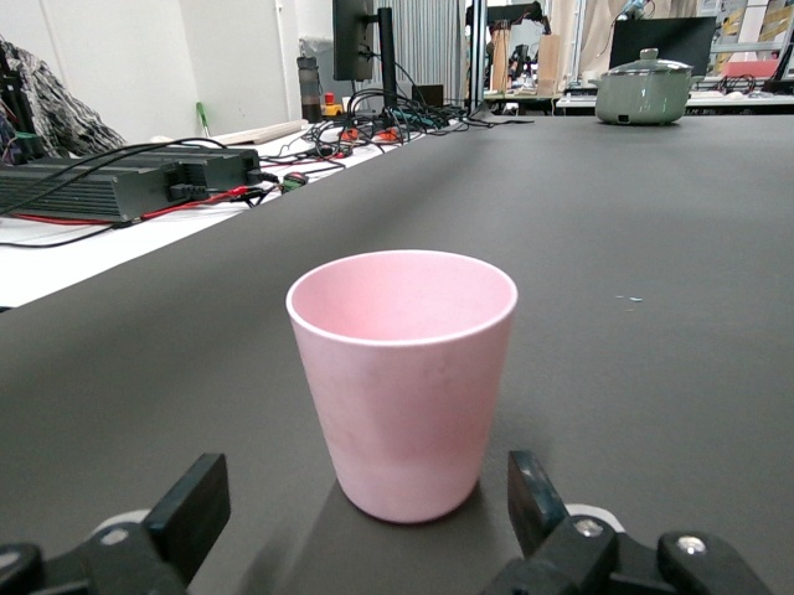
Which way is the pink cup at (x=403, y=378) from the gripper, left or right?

Pretty sure it's right.

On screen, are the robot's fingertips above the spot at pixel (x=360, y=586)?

Yes.

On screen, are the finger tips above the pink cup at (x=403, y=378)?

No.

